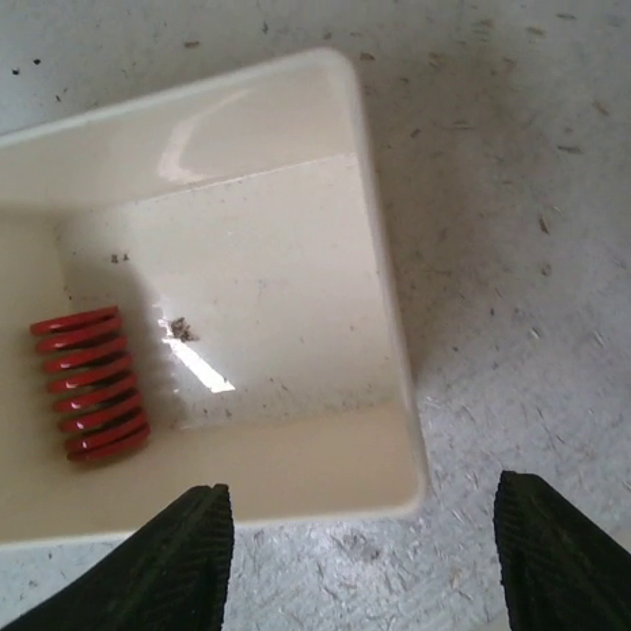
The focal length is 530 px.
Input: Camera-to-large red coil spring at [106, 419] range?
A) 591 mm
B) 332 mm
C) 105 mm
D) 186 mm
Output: D
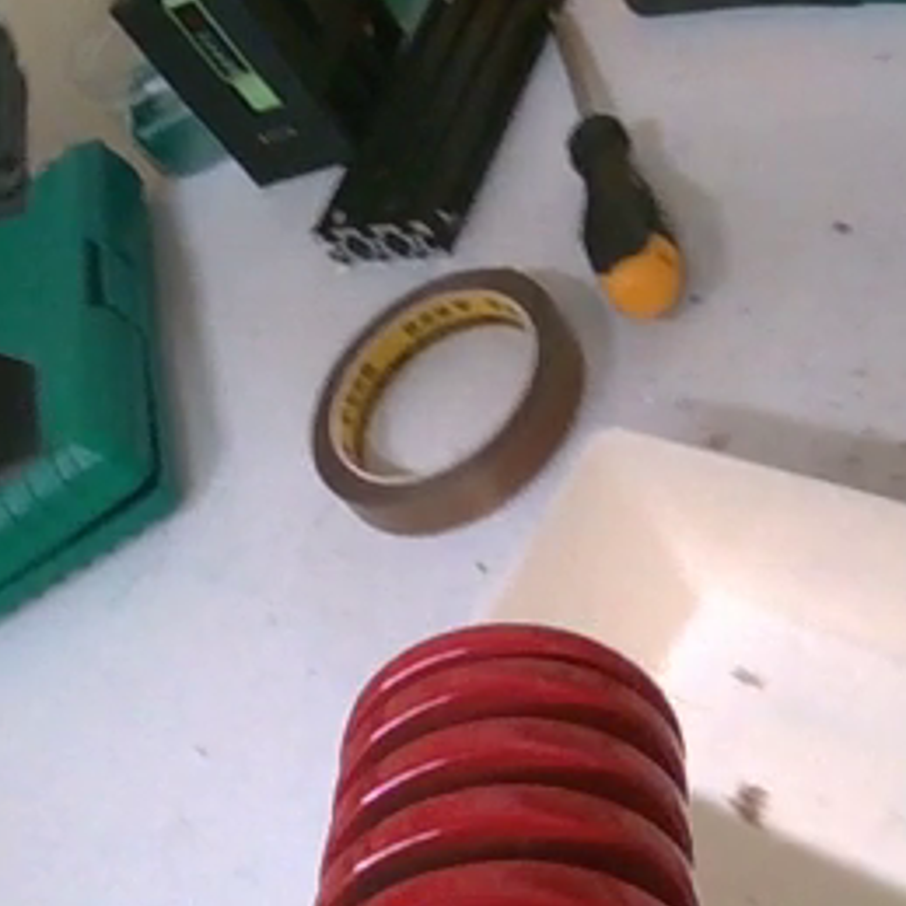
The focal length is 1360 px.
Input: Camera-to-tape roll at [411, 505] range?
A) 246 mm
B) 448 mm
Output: B
